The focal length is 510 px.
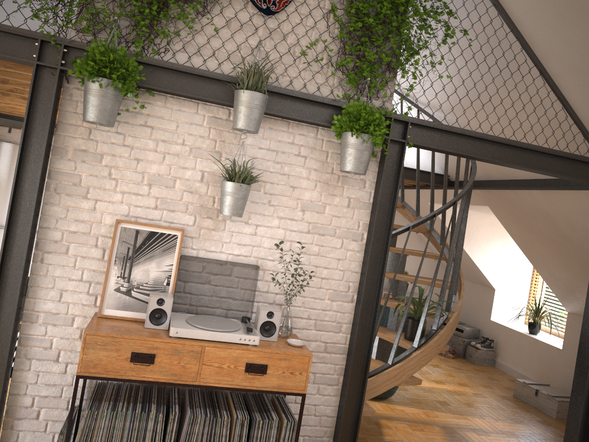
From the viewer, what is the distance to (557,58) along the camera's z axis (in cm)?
362

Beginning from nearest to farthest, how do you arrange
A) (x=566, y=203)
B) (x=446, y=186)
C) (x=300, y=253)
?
(x=300, y=253), (x=566, y=203), (x=446, y=186)

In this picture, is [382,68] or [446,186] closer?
[382,68]

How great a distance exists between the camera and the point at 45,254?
3.04m

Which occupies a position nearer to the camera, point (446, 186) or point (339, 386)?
point (339, 386)

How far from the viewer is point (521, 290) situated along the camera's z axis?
25.7 ft

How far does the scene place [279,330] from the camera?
3.20 meters

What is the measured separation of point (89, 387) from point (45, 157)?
4.62 ft

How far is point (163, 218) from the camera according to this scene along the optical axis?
3193 mm

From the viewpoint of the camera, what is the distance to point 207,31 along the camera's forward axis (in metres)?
3.23

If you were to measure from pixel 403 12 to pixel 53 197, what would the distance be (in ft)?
8.45

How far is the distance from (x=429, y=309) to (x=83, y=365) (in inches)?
105

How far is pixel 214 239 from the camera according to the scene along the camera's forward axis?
10.7 feet

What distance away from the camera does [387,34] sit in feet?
11.3

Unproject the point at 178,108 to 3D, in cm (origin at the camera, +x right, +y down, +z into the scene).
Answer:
(-73, -57, 320)

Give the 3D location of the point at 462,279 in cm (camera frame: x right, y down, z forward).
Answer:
(152, 73, 459)

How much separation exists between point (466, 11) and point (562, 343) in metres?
4.88

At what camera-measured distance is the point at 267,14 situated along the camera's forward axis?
10.7ft

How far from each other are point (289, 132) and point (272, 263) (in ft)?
2.85

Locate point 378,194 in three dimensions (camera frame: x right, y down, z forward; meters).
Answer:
(0.57, -0.03, 3.43)

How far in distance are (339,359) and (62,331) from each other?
1.77 m

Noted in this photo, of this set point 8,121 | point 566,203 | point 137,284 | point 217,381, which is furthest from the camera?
point 8,121

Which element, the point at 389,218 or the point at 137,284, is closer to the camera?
the point at 137,284
